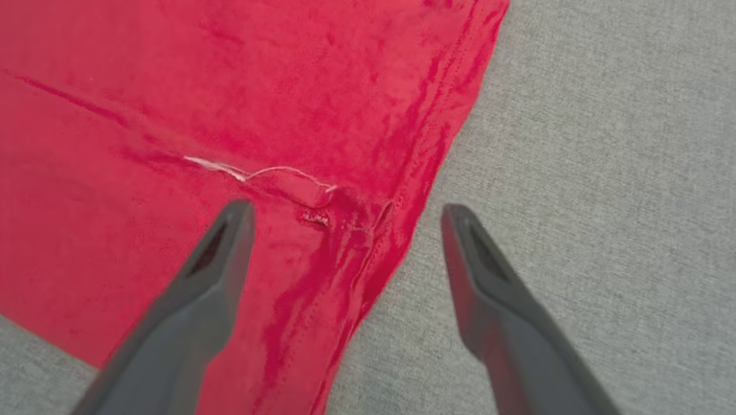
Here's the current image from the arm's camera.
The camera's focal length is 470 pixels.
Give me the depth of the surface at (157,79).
approximately 20.7cm

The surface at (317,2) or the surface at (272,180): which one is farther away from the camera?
the surface at (317,2)

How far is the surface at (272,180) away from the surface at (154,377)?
approximately 13.7cm

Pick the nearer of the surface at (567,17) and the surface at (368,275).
the surface at (368,275)

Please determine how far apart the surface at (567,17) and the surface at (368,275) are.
approximately 18.0cm

